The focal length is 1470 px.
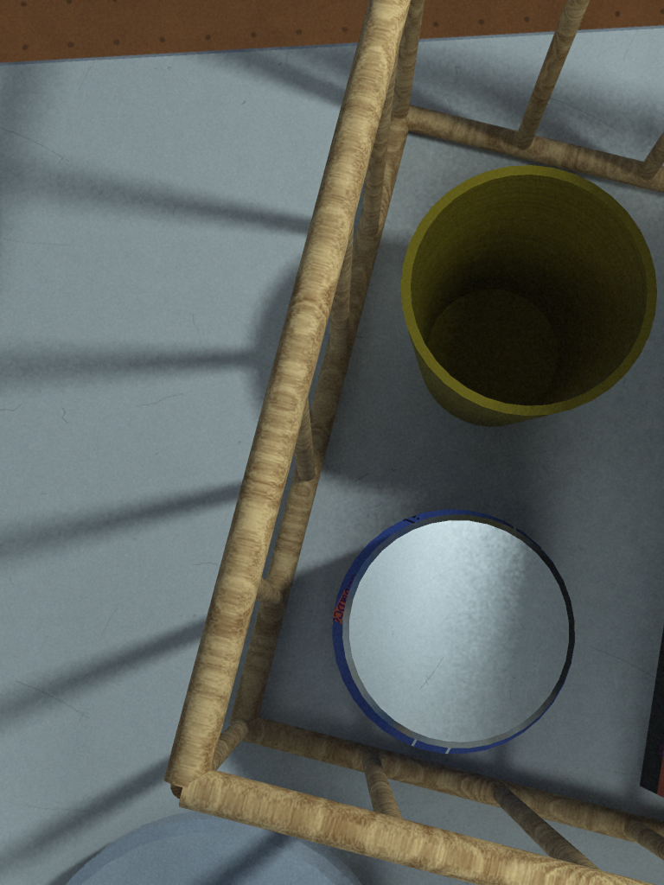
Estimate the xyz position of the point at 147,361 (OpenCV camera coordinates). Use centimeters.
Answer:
(-6.9, -3.0, 55.2)

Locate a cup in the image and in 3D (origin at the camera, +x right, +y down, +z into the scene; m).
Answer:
[526, 295], at (0.072, -0.055, 0.548)

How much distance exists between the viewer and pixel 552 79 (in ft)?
1.584

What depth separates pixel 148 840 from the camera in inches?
19.54

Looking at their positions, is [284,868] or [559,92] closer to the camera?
[284,868]

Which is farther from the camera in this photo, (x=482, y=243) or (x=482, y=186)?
(x=482, y=243)

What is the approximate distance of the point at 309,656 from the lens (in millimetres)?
538

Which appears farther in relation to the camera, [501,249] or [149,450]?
[149,450]

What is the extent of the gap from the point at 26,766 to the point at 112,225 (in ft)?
0.669

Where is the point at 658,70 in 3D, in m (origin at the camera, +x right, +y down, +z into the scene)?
(0.126, -0.144, 0.567)

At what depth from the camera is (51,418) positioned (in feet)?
1.803

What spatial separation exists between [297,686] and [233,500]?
72mm

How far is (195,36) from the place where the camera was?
1264 mm

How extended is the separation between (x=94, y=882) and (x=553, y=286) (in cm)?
26.0

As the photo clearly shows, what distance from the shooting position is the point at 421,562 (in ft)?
1.469

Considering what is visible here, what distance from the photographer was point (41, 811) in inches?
20.90

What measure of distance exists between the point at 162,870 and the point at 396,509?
0.501 ft

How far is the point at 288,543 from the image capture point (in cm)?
53.2
